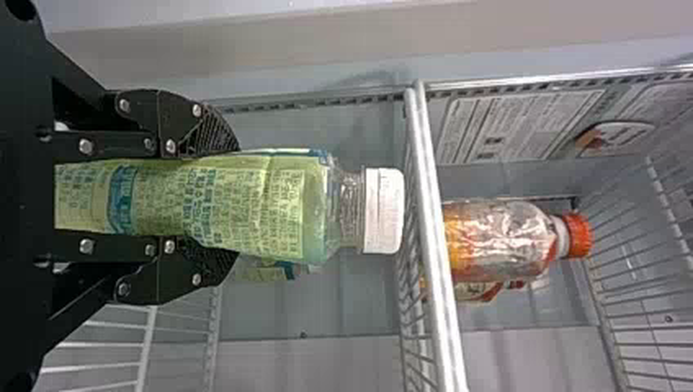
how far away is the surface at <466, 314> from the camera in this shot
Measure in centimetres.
Depth: 53.5 cm.
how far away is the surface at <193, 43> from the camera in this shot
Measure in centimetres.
Depth: 25.7 cm.
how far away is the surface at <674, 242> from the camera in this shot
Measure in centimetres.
Depth: 37.8 cm.
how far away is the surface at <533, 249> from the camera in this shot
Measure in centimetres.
Depth: 26.7 cm.
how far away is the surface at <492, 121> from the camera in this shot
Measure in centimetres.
Depth: 36.1 cm.
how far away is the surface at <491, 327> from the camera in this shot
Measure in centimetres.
Depth: 52.1 cm.
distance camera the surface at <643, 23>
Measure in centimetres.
The surface at <643, 23> sits about 25.5 cm away.
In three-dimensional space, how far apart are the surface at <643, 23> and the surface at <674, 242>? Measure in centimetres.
My estimate is 25.4 cm.
